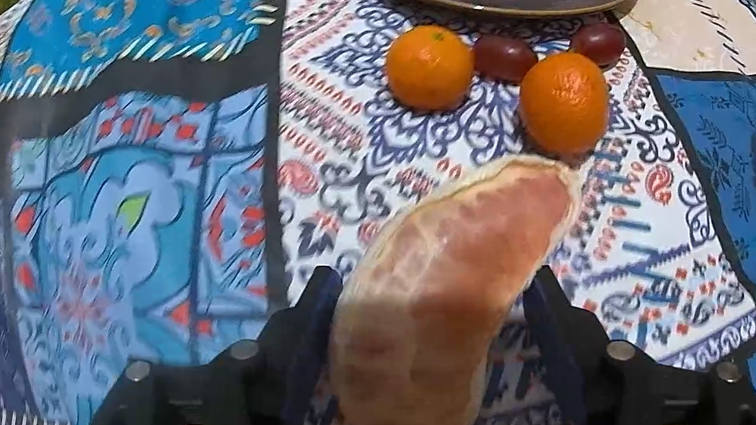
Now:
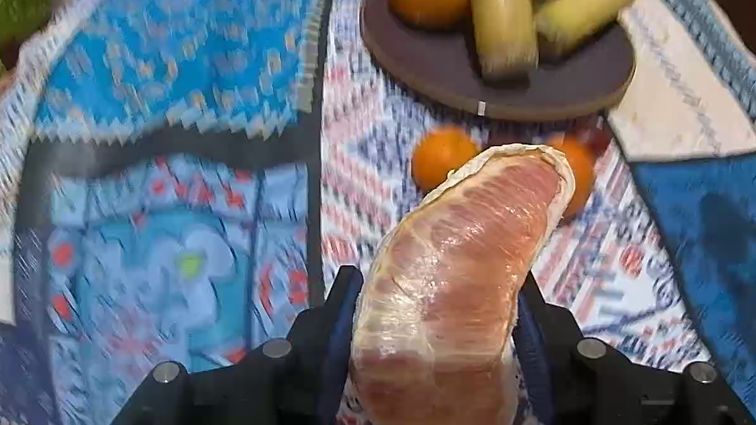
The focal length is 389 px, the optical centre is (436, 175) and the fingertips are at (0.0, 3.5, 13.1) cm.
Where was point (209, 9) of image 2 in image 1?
out of view
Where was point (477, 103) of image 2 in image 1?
[465, 5]
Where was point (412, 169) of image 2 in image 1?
[388, 77]
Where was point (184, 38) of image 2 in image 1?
out of view
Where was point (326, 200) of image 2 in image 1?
[285, 123]
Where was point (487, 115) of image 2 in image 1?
[477, 15]
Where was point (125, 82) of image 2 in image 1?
[83, 29]
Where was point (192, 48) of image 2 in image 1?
out of view
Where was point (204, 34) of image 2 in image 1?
out of view
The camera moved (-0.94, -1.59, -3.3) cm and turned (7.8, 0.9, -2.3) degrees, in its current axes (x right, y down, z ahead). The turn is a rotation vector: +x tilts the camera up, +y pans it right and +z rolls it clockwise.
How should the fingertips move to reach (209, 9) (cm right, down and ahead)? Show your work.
Match in image 1: out of view, so can't triangulate
Depth ~ 23.8 cm
Right of the camera ~ -17.3 cm
Down from the camera ~ -12.6 cm
From the fingertips = (right, down, depth) - fingertips = (-17.3, -12.6, 23.8) - (0.0, 3.5, 13.1) = (-17.3, -16.1, 10.7) cm
Between the fingers? no
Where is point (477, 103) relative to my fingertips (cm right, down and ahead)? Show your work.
Match in image 1: (465, 5)
Lens distortion: too large to triangulate
Depth ~ 19.6 cm
Right of the camera = (x - centre x) * depth / focal length = (477 - 436) * 19.6 / 389 = 2.1 cm
Down from the camera = (y - centre y) * depth / focal length = (103 - 175) * 19.6 / 389 = -3.6 cm
From the fingertips = (right, down, depth) - fingertips = (2.1, -3.6, 19.6) - (0.0, 3.5, 13.1) = (2.1, -7.1, 6.5) cm
Between the fingers? no
